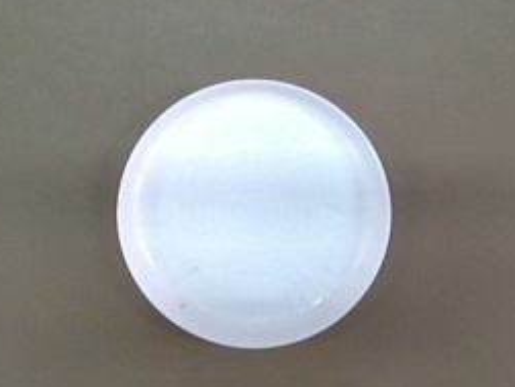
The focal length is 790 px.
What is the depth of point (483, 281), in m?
0.57
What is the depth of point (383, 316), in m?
0.57
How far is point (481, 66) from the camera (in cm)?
53.6
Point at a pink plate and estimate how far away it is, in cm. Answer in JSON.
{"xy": [254, 211], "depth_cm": 54.7}
